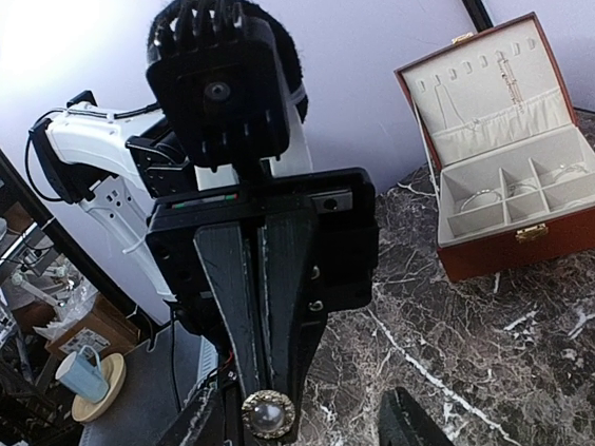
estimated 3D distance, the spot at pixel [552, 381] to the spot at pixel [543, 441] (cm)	6
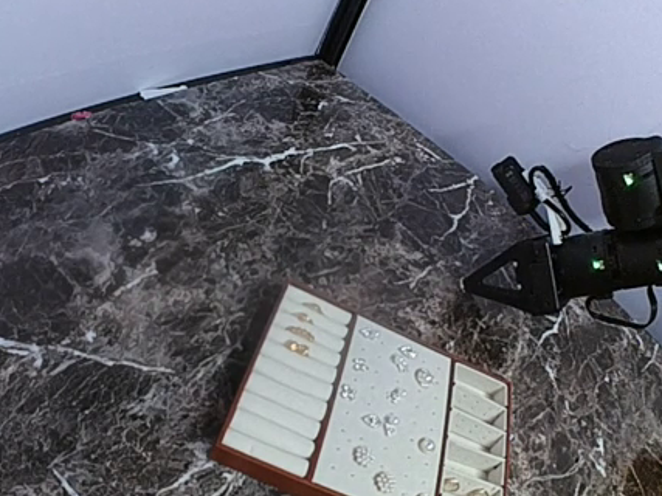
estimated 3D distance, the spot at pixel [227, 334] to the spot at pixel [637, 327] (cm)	54
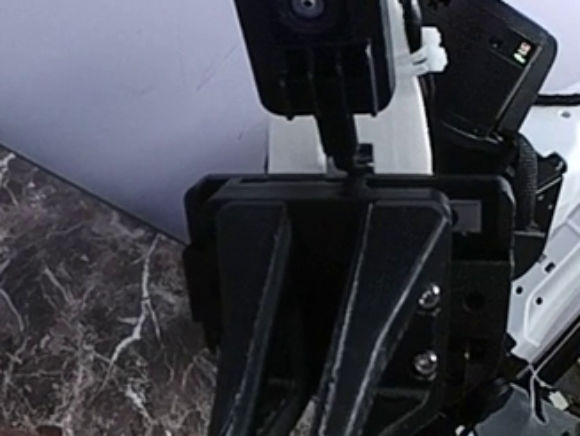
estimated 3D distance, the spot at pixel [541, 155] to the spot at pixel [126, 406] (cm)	31
